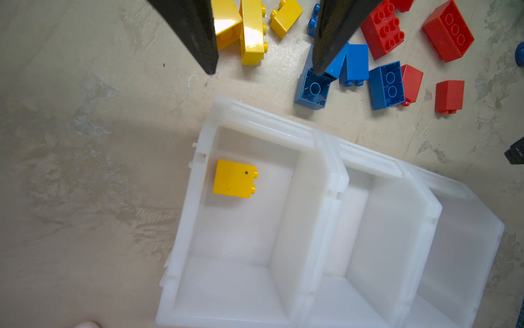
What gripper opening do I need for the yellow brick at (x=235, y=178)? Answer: 3.8 centimeters
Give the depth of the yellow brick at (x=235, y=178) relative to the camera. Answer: 18.6 centimeters
